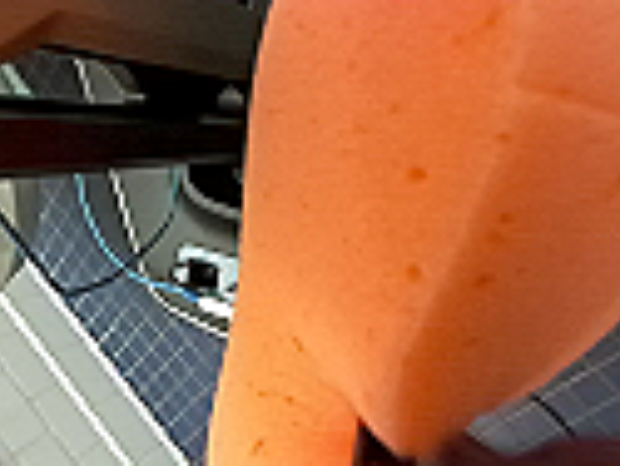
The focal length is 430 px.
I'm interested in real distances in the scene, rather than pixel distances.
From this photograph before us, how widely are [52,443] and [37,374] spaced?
15.9 cm

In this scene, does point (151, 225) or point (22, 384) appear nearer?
point (151, 225)

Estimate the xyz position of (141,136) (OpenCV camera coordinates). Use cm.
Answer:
(-7.0, -4.0, 18.1)

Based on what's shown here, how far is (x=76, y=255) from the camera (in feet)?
3.41

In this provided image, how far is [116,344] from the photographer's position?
3.466ft

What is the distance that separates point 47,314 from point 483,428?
1015 millimetres

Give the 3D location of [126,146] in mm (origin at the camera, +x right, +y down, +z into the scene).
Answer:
(-73, -35, 174)

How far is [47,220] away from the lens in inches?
41.62

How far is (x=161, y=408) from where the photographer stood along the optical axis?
1.04 m

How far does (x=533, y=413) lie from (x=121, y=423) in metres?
0.87

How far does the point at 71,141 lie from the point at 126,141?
0.02 m

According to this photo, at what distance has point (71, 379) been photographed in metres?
1.00

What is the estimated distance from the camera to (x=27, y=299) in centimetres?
106.3

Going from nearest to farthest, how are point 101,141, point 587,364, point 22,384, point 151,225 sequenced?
1. point 101,141
2. point 151,225
3. point 587,364
4. point 22,384

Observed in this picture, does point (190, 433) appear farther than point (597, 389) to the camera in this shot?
Yes

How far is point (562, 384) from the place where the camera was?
677 mm

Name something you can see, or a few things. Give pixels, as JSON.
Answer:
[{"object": "sponge", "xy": [438, 210]}]

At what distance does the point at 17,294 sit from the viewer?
1056 mm
